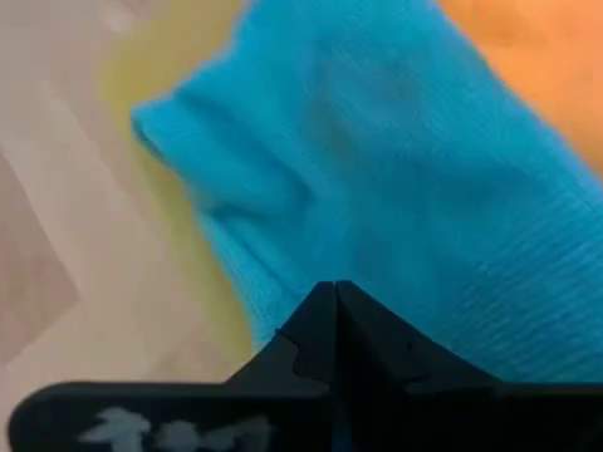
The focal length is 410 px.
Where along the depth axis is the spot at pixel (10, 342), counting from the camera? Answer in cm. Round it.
That's 19 cm.
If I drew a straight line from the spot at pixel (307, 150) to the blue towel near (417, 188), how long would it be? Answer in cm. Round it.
The distance is about 5 cm.
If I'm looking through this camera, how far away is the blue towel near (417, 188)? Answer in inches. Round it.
Maybe 6 in.
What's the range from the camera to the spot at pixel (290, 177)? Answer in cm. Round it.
It's roughly 17 cm from the lens.
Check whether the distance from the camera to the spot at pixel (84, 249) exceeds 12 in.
Nope
